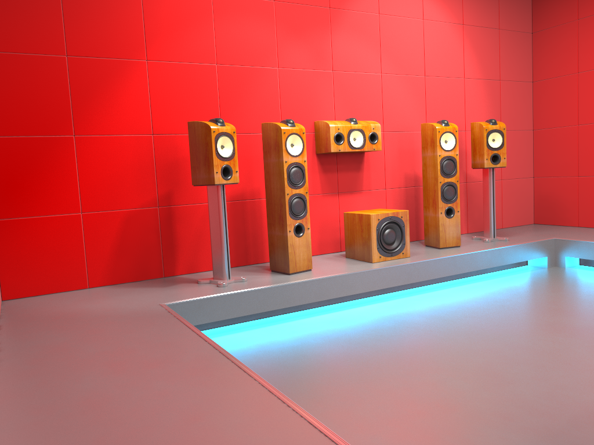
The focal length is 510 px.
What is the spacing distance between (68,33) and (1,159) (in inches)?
35.1

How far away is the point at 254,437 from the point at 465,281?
10.3 ft

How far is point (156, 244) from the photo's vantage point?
3594mm

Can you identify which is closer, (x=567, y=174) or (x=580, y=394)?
(x=580, y=394)

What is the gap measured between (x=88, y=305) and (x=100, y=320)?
0.39 meters

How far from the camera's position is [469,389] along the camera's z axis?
7.02 ft

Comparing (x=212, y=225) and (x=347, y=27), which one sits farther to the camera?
(x=347, y=27)

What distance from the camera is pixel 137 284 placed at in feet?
11.3

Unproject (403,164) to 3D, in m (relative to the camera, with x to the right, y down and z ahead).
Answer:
(0.96, -0.52, 4.62)

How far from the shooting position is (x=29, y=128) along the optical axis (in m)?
3.18

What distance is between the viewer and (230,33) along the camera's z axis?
376cm

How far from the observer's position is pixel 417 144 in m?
4.69

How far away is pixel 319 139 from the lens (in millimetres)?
4107

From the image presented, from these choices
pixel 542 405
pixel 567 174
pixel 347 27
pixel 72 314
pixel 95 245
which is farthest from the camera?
pixel 567 174

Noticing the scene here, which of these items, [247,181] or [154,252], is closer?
[154,252]

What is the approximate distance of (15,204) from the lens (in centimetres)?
316

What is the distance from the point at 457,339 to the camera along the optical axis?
276 centimetres

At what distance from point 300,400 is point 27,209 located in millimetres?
2157

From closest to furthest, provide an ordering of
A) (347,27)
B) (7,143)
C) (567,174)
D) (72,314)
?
(72,314)
(7,143)
(347,27)
(567,174)

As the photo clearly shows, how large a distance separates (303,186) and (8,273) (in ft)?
6.36

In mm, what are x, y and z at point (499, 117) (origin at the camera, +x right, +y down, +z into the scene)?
(2046, -1062, 5191)

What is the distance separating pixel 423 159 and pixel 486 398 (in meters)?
2.61

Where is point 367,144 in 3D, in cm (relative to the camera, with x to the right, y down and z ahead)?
(57, -63, 414)
